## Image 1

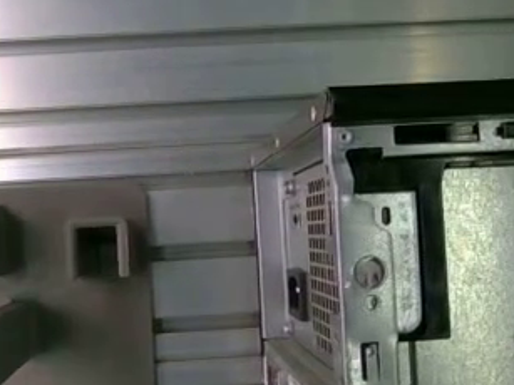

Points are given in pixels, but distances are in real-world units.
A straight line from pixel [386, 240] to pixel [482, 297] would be 4.2cm long.
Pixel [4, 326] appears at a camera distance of 27.2cm.
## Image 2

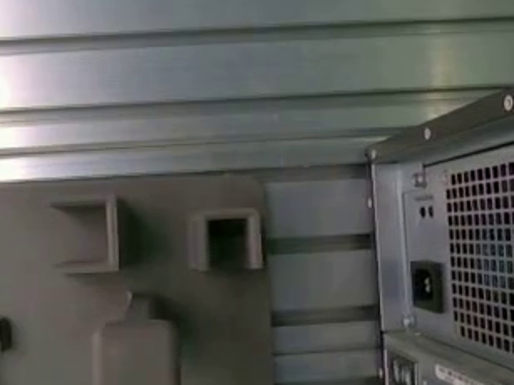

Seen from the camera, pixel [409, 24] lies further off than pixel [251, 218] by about 6.7cm.
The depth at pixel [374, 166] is 37.5cm.
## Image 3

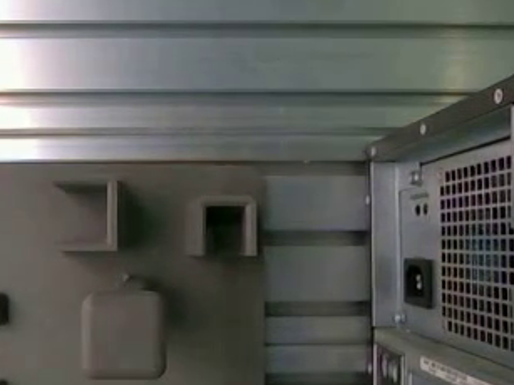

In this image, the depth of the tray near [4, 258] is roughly 35.2cm.
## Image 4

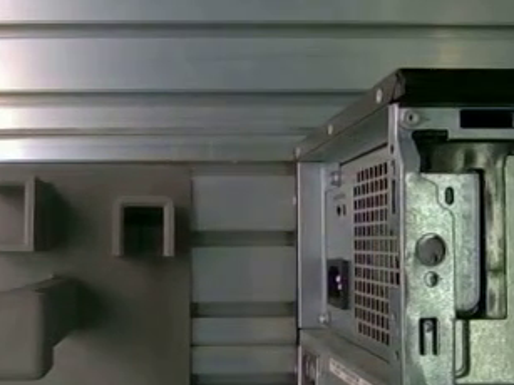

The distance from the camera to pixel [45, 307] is 22.3cm.
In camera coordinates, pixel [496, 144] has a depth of 22.3cm.
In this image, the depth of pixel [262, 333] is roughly 37.5cm.
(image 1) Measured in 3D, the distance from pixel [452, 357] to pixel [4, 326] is 17.8cm.
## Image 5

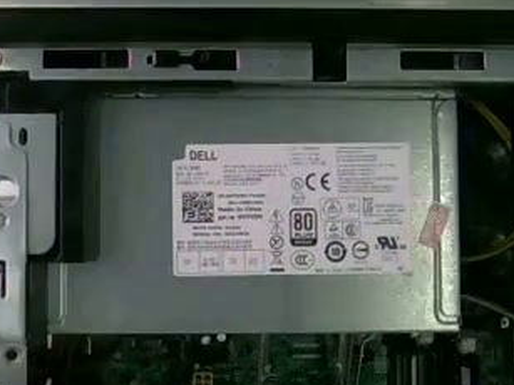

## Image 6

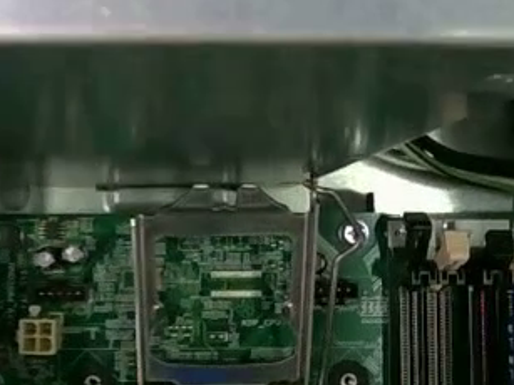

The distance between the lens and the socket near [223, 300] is 19.5cm.
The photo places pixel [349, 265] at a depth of 20.0cm.
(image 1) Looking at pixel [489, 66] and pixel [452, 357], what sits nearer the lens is pixel [452, 357].
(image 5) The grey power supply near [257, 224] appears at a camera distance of 21.6cm.
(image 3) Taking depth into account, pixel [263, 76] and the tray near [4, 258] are 17.9cm apart.
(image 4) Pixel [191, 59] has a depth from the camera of 38.1cm.
